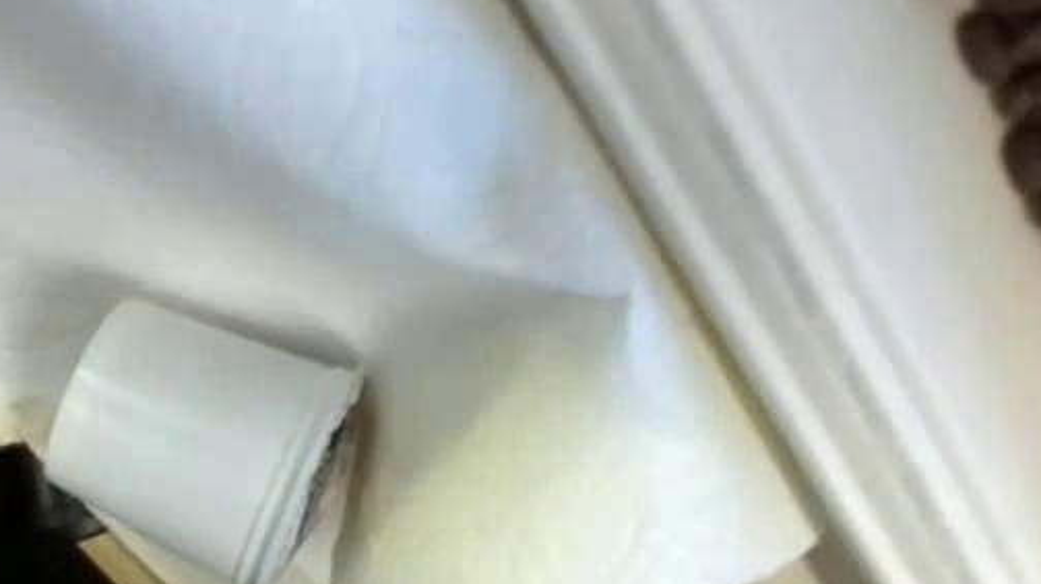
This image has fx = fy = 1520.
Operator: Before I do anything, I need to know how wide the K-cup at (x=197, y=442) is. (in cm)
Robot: 4.0 centimetres.
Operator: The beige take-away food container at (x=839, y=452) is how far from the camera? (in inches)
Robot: 9.2 inches.
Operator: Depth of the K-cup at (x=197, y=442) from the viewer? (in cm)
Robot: 21.6 centimetres.
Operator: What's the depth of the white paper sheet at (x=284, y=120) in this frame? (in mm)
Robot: 193 millimetres.
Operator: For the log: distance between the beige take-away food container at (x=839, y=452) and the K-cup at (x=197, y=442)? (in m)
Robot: 0.099 metres.
